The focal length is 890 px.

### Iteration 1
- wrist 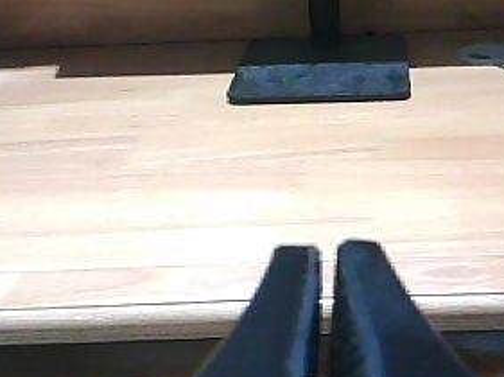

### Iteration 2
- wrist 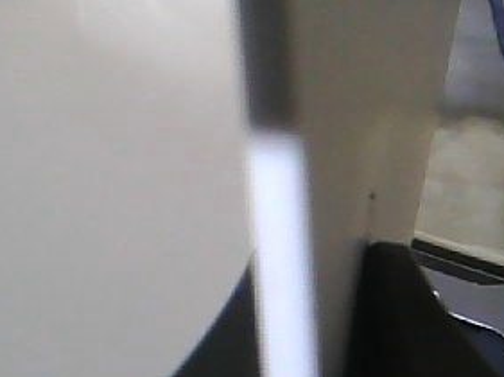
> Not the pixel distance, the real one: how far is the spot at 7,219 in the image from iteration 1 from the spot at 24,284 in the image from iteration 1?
90 mm
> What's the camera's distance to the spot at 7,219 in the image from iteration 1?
658 mm
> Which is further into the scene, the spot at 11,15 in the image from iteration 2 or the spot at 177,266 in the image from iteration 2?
The spot at 11,15 in the image from iteration 2
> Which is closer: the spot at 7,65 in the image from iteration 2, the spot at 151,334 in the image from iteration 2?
The spot at 151,334 in the image from iteration 2
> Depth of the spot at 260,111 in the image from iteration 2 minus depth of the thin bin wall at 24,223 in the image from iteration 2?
-224 mm
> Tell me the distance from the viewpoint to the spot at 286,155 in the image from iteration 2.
85 mm
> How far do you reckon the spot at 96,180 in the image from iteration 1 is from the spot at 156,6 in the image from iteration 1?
341 mm
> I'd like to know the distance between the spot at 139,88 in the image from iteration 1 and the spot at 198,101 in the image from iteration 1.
77 mm
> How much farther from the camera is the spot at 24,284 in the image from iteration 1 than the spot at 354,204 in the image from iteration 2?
461 mm
